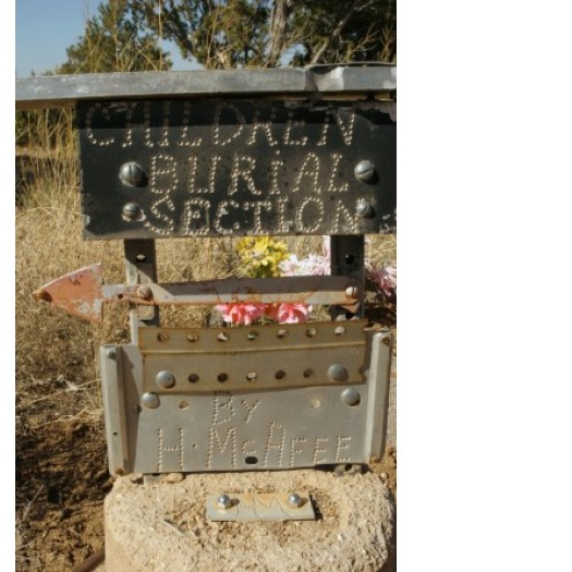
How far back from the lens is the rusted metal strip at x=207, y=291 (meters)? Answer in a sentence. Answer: The rusted metal strip at x=207, y=291 lies at roughly 0.929 meters from the camera.
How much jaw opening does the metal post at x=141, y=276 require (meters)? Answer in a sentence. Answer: The metal post at x=141, y=276 measures 0.033 meters across.
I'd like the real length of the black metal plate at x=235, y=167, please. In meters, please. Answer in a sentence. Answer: Taking its longest dimension, the black metal plate at x=235, y=167 measures about 0.311 meters.
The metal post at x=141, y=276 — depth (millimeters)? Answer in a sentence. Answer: Looking through the camera, the metal post at x=141, y=276 is about 941 millimeters away.
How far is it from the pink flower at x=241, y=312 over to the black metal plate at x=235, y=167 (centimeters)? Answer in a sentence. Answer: Measured in 3D, the distance from the pink flower at x=241, y=312 to the black metal plate at x=235, y=167 is 41.5 centimeters.
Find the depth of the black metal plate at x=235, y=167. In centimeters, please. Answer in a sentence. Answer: From where the picture was taken, the black metal plate at x=235, y=167 is about 87.6 centimeters away.
